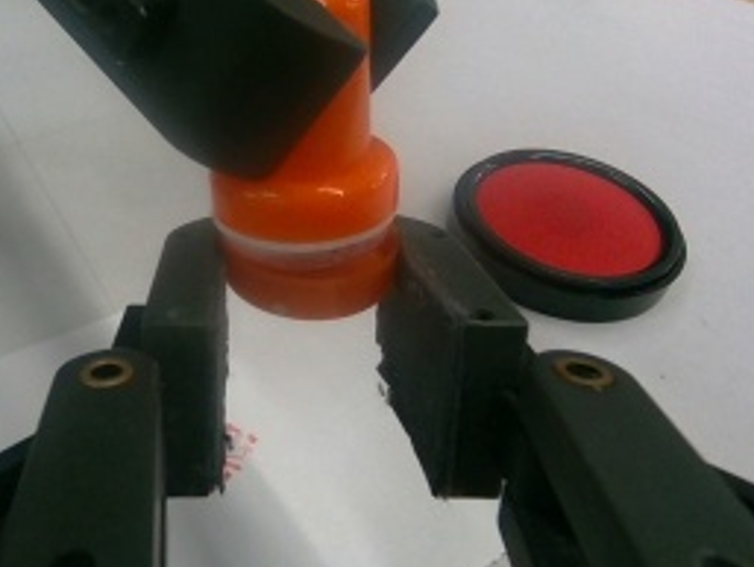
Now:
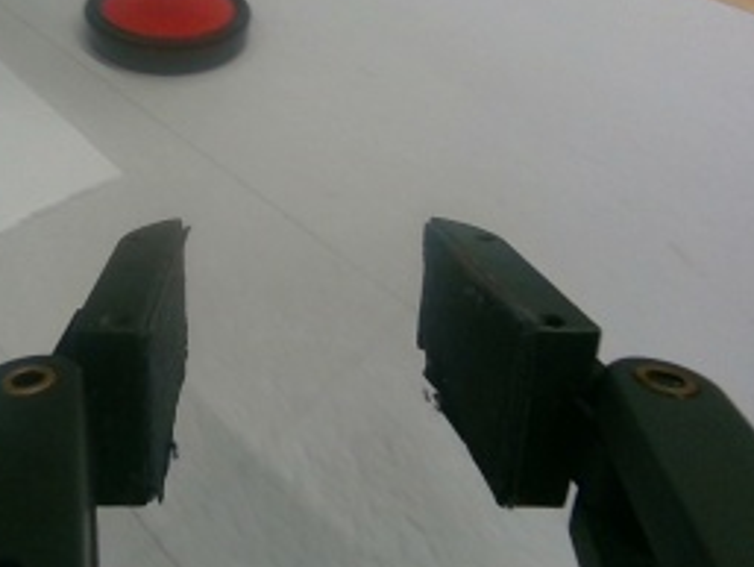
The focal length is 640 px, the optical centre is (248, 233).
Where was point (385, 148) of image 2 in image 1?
out of view
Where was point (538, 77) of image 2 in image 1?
out of view
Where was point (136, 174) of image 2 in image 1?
hidden
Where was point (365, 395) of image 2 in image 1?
out of view
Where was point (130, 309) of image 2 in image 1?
on the gripper
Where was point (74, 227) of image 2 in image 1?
out of view
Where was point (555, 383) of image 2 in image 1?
on the gripper
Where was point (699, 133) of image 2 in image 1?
out of view
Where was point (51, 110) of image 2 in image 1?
hidden
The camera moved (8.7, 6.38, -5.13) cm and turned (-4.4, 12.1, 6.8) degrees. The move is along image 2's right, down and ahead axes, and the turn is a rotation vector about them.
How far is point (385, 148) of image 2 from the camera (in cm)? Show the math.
Same point in image 1: out of view, so can't triangulate
Depth by eye ~ 23.0 cm
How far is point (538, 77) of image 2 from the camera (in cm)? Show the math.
Same point in image 1: out of view, so can't triangulate
Depth by eye ~ 27.1 cm
